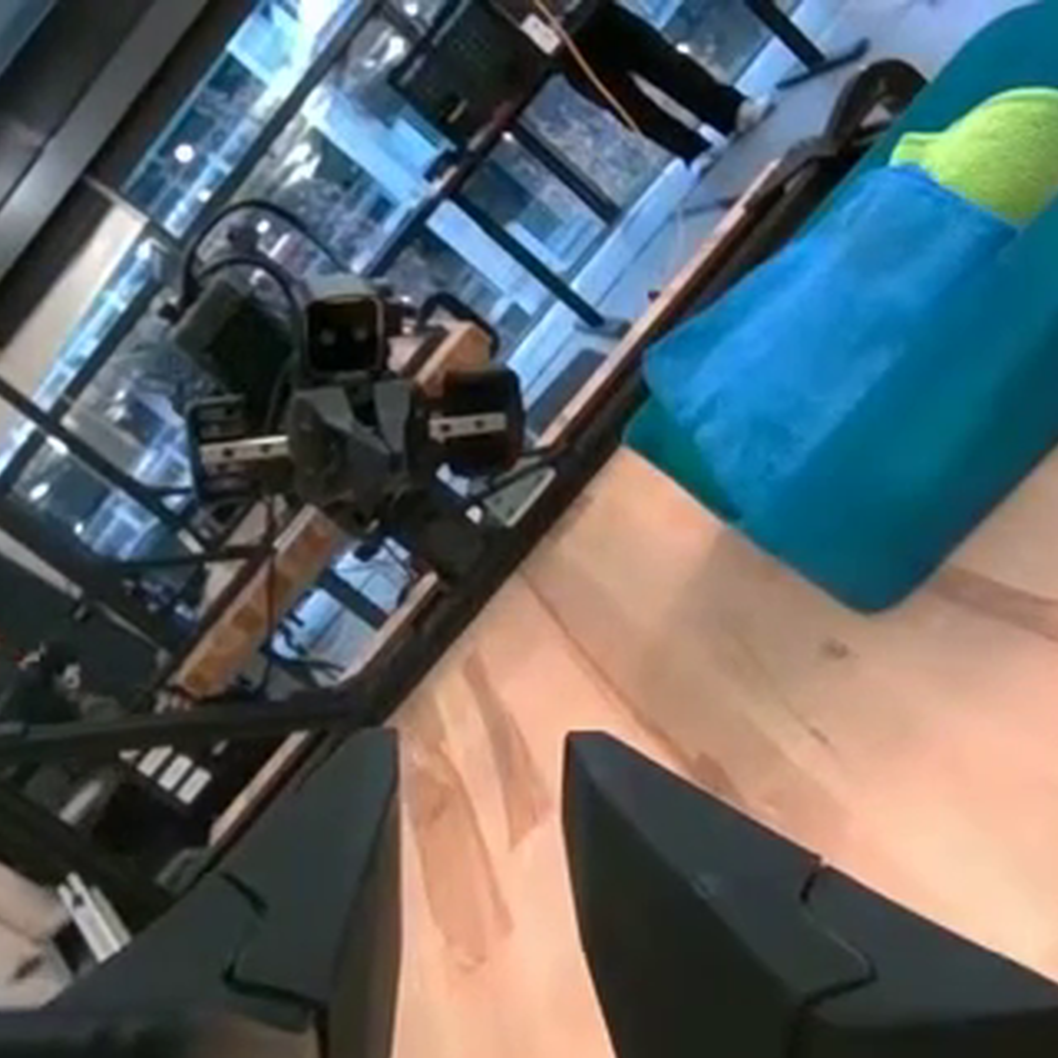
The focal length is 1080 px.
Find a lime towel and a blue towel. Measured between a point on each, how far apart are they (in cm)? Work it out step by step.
Lime towel: pixel (1000, 160), depth ≈ 39.3 cm
Blue towel: pixel (765, 368), depth ≈ 45.1 cm
Offset in the image plane ≈ 9.4 cm
Depth offset = 45.1 - 39.3 = 5.8 cm
Total distance = √(offset in the image plane² + depth offset²) = √(9.4² + 5.8²) = 11.0 cm
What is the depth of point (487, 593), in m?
0.776
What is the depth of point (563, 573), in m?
0.680
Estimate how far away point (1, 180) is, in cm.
362.3
